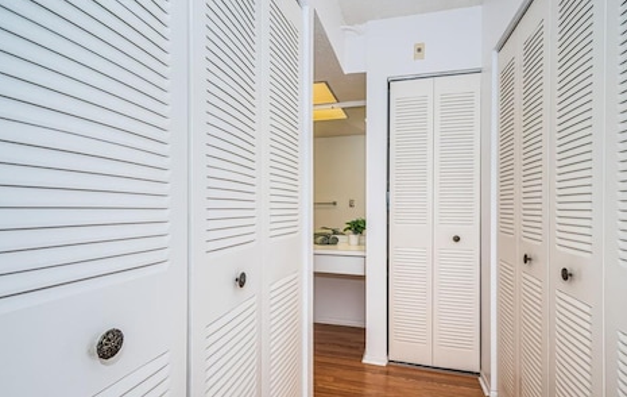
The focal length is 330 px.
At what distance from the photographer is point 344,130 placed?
342 centimetres

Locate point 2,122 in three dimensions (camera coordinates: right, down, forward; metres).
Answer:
(-0.38, -0.09, 0.41)

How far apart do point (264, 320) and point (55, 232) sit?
2.67ft

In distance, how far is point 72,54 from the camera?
19.7 inches

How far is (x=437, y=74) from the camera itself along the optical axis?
94.3 inches

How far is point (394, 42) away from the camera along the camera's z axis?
246cm

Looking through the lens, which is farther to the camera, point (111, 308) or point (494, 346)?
point (494, 346)

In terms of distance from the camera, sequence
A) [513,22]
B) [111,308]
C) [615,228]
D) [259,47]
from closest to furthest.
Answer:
1. [111,308]
2. [615,228]
3. [259,47]
4. [513,22]

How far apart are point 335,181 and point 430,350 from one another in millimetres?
1839

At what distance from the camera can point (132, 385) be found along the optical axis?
1.90ft

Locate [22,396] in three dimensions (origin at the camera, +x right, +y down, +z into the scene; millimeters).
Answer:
(-368, 251, 408)

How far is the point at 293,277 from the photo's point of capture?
1.45 metres

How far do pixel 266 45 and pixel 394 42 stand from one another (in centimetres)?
157

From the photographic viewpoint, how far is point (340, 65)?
7.92 feet

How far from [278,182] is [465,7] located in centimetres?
198

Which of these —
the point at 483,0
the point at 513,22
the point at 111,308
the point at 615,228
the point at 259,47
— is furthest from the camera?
the point at 483,0

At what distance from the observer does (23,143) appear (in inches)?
17.1

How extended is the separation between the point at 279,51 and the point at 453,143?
151cm

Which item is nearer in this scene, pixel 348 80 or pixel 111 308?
pixel 111 308

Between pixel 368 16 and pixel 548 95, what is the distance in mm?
1524

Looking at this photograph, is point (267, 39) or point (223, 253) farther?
point (267, 39)

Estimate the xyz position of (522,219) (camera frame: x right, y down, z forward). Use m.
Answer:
(1.01, 0.11, 1.57)

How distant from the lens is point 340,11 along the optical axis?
239 cm
